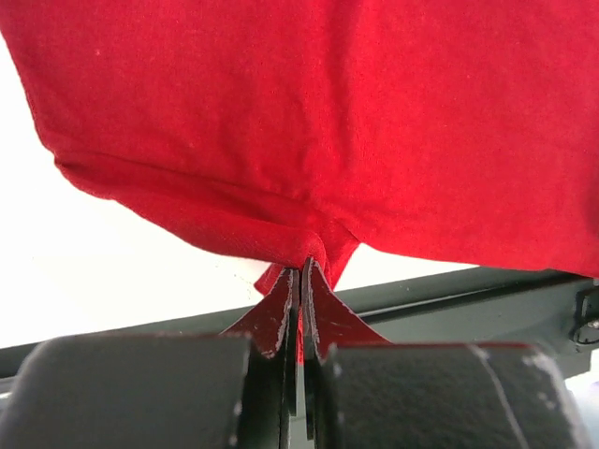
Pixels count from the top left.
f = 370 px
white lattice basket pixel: No white lattice basket visible
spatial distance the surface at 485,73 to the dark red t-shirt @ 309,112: 0.158 m
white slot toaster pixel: Not found
